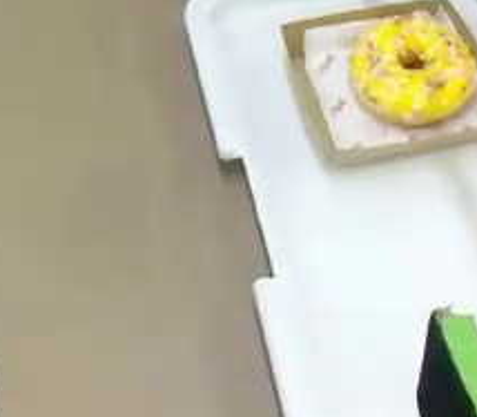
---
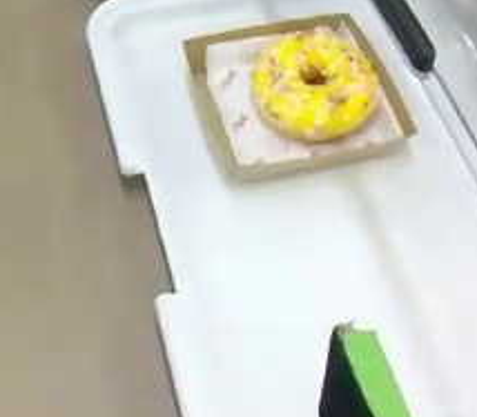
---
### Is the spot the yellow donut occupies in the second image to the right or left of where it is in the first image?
left

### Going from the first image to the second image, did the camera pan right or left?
right

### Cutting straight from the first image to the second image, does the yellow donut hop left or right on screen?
left

